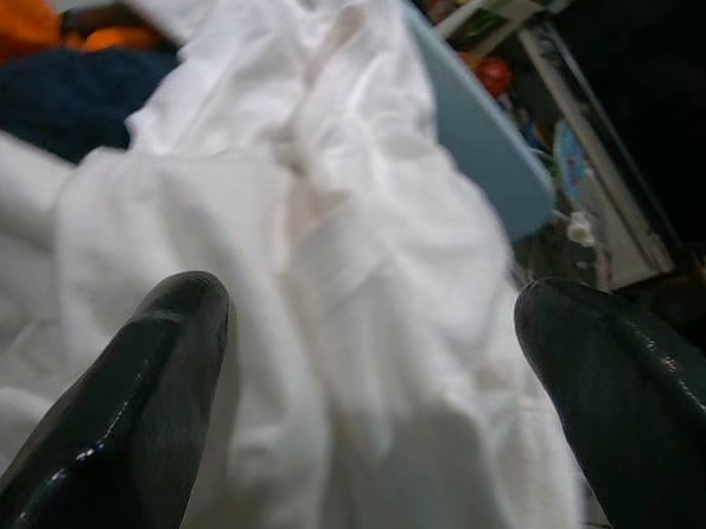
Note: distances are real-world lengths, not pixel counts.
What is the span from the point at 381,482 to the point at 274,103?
172 millimetres

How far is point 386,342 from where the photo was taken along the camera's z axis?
0.122 m

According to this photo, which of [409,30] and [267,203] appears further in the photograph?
[409,30]

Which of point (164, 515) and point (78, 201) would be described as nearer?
point (164, 515)

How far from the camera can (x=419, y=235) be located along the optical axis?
16.9 cm

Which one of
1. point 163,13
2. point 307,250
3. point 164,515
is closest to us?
point 164,515

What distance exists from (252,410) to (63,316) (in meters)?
0.048

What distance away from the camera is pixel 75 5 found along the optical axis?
0.775 feet

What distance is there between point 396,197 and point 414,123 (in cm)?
10.3

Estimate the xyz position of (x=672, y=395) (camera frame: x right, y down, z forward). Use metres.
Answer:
(0.042, 0.017, 0.064)

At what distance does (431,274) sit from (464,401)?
0.154 feet

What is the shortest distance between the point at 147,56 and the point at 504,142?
29.8 centimetres

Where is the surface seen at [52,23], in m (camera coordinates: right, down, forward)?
(-0.125, -0.100, 0.200)

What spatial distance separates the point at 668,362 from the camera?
2.64 inches

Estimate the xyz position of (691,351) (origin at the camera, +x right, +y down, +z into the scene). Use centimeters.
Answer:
(4.9, 1.3, 7.0)

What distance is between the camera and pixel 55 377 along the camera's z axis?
0.353 feet

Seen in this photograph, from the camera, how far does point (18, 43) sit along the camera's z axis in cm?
18.4

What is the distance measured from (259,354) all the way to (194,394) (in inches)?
1.07

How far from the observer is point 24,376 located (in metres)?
0.110

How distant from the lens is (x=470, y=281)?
0.544 feet

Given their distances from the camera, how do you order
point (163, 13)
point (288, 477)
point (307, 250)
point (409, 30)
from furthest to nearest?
point (409, 30) > point (163, 13) > point (307, 250) > point (288, 477)

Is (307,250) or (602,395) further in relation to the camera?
(307,250)

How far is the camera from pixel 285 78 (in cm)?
23.7
